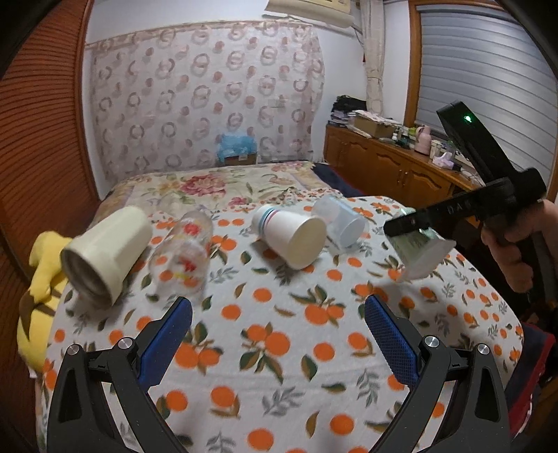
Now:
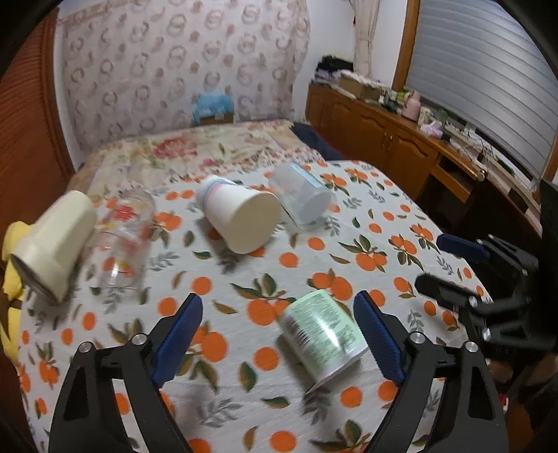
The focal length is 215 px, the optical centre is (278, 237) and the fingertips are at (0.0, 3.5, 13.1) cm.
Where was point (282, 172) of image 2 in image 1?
[323, 205]
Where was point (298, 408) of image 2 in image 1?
[353, 392]
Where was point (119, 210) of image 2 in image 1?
[184, 226]
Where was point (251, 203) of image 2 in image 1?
[307, 226]
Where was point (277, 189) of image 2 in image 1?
[319, 219]
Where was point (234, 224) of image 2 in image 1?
[294, 242]
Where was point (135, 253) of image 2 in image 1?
[199, 266]
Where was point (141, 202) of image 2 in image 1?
[204, 224]
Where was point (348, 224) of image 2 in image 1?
[379, 247]
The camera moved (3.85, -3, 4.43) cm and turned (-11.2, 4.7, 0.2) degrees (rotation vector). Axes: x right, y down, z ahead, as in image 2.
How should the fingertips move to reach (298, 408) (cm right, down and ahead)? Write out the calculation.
Match in image 1: (353, 392)
Lens distortion: too large to triangulate
Depth ≈ 13.1 cm
Right of the camera ≈ 1.5 cm
Down from the camera ≈ 13.7 cm
From the fingertips = (right, down, depth) − fingertips = (1.5, 13.7, 13.1) − (0.0, 3.5, 13.1) = (1.5, 10.2, 0.0) cm
Between the fingers? no
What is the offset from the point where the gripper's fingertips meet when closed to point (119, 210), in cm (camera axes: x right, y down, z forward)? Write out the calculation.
Match in image 1: (184, 226)
Lens distortion: too large to triangulate
Depth ≈ 17.9 cm
Right of the camera ≈ -16.8 cm
Down from the camera ≈ -2.7 cm
From the fingertips = (right, down, depth) − fingertips = (-16.8, -2.7, 17.9) − (0.0, 3.5, 13.1) = (-16.8, -6.2, 4.8) cm
Between the fingers? no
